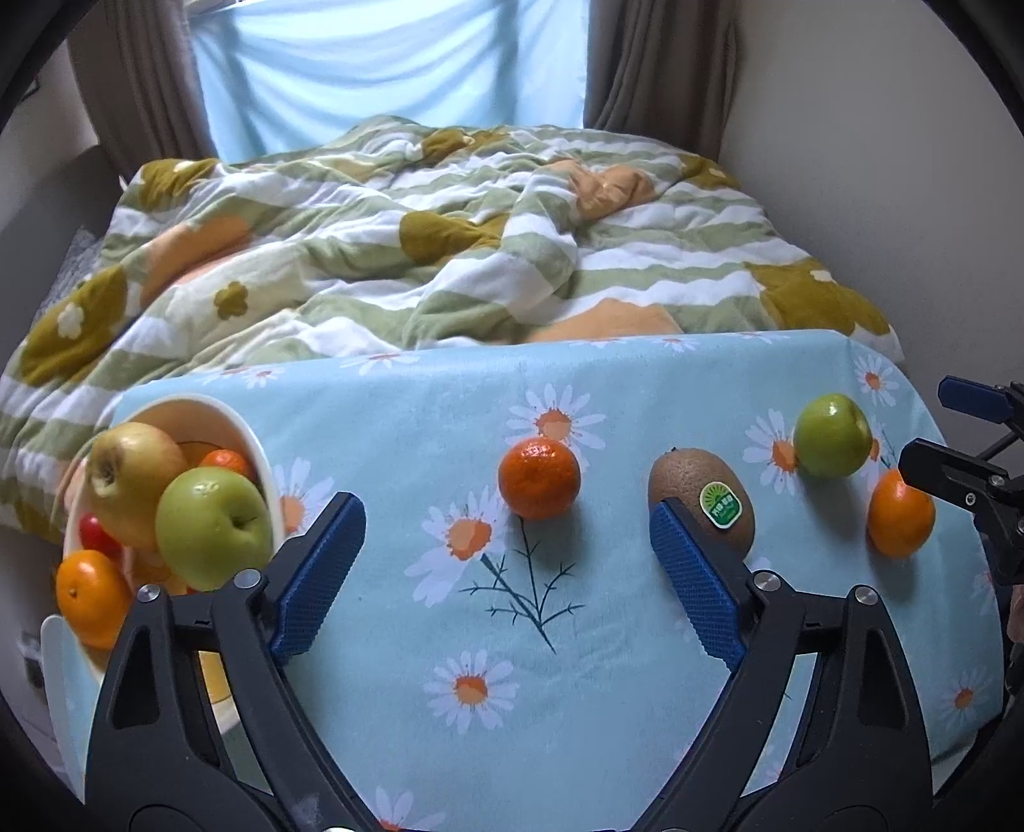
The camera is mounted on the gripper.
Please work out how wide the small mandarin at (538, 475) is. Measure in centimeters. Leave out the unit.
3.6
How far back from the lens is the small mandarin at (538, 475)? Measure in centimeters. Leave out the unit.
16.4
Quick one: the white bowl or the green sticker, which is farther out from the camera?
white bowl
